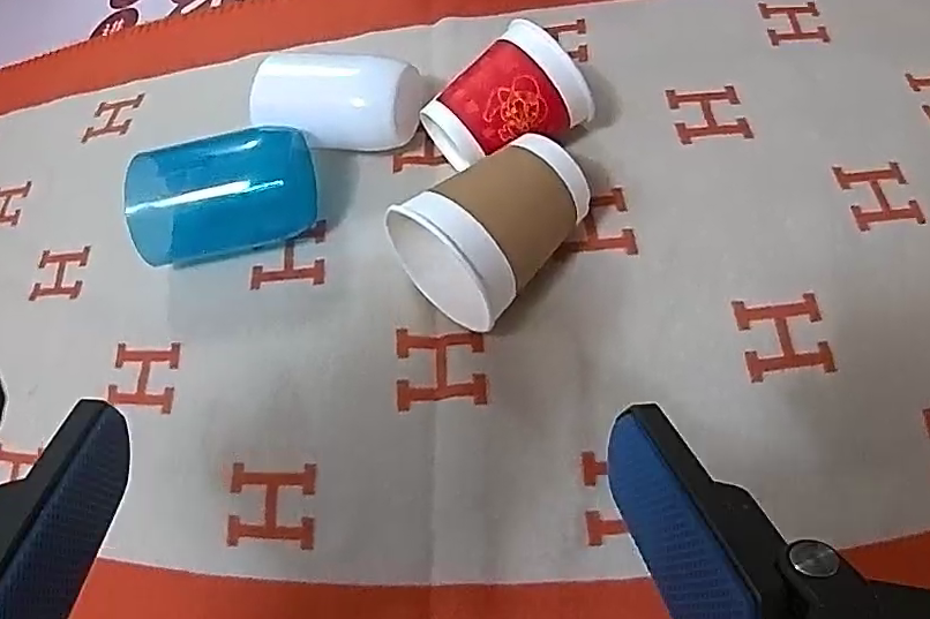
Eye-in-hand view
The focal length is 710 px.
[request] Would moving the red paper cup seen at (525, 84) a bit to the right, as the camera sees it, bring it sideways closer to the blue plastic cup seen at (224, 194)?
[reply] No.
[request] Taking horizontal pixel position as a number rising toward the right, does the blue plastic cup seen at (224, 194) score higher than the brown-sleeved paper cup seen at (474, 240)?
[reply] No.
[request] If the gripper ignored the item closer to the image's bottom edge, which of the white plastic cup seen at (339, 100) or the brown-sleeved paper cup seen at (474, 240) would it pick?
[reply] The white plastic cup.
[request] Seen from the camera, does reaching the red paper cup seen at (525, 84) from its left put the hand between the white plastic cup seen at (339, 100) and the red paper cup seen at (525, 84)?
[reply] Yes.
